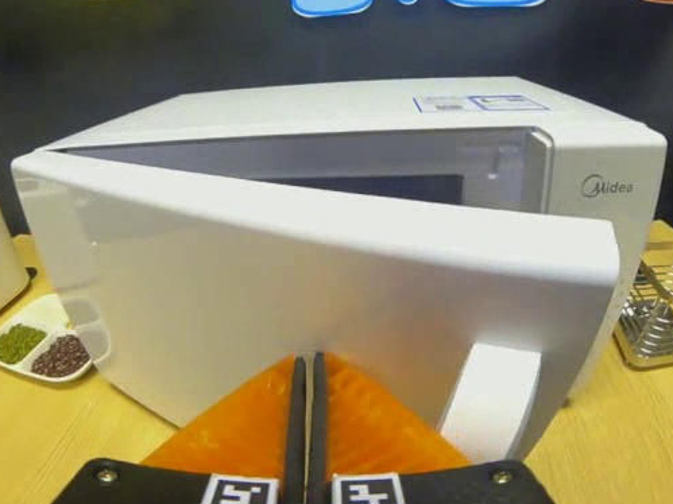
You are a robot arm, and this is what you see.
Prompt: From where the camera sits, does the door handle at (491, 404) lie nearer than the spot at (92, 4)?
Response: Yes.

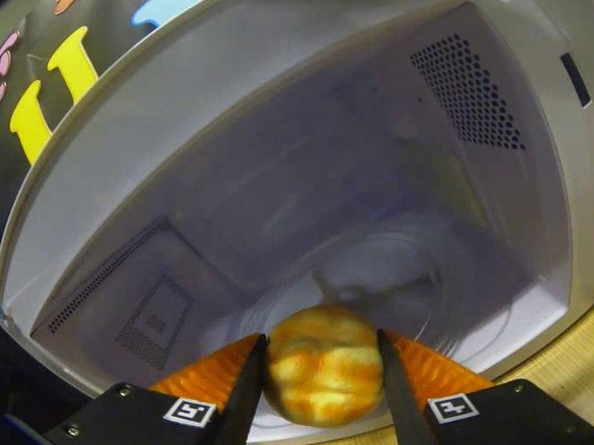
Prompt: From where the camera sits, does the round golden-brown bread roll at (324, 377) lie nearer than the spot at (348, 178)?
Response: Yes.

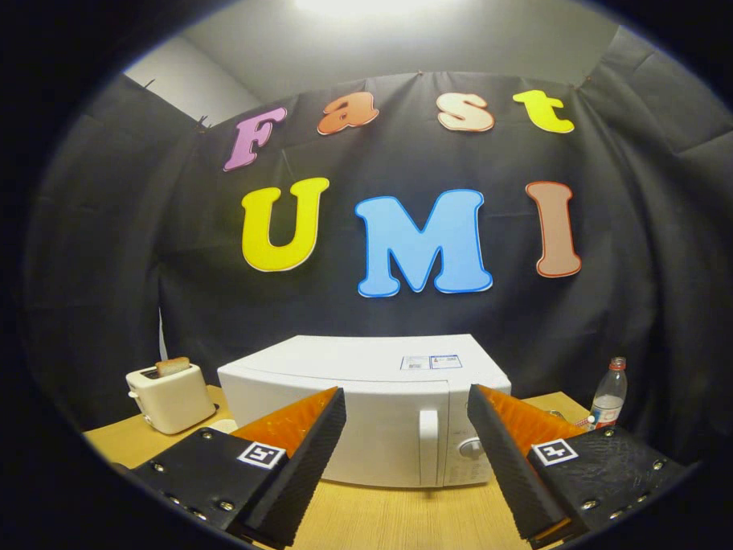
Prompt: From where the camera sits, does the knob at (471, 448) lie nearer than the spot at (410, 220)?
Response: Yes.

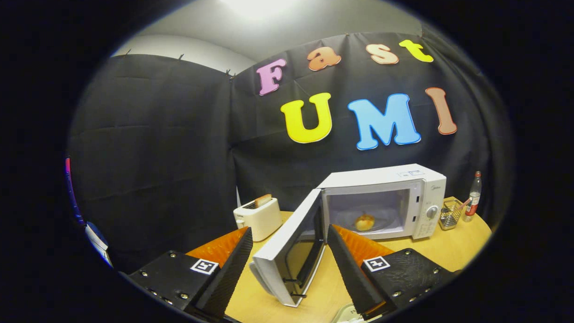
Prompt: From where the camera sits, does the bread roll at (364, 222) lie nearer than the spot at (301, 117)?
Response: Yes.

